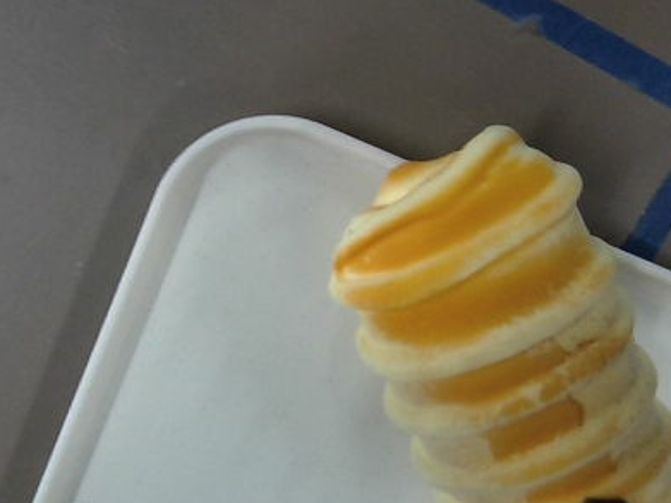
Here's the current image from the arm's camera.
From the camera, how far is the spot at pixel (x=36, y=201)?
It's 223 millimeters away.
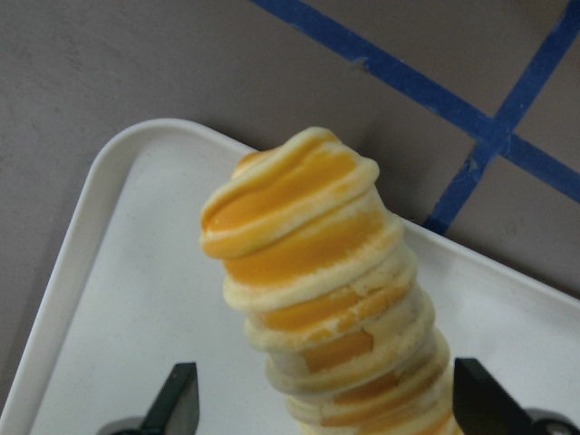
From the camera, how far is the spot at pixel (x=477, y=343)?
It's 182 millimeters away.
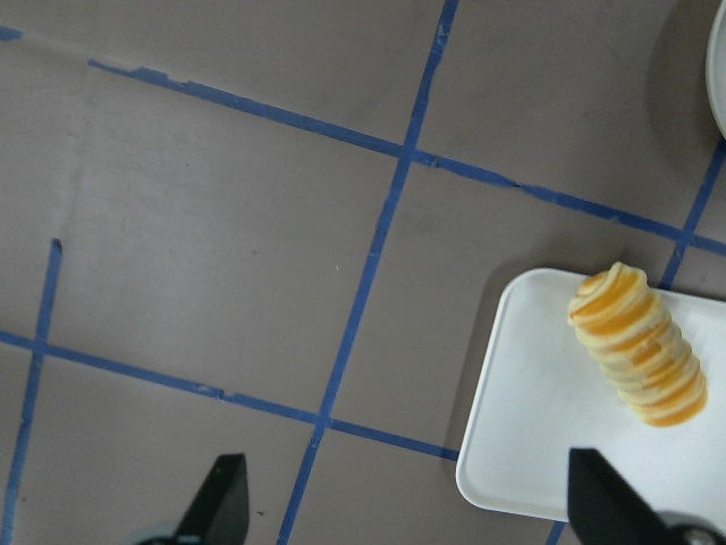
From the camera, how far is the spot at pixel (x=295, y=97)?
It's 400 millimeters away.
